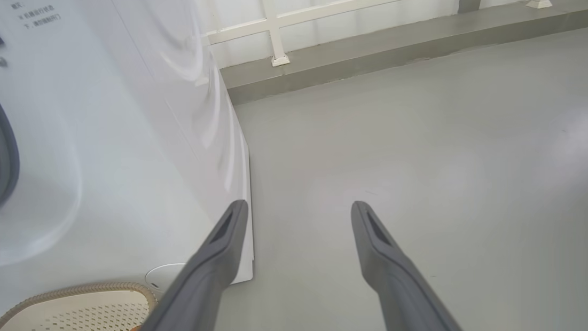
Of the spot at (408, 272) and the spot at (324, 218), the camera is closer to the spot at (408, 272).
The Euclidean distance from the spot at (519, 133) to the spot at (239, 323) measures 31.2in.
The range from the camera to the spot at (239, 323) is 17.1in.
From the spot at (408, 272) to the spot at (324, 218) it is 20.3in.
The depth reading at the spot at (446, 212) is 20.9in.
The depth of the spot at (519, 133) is 26.1in.
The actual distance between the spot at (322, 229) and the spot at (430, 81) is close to 28.1in.
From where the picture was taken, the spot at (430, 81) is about 37.1in away.
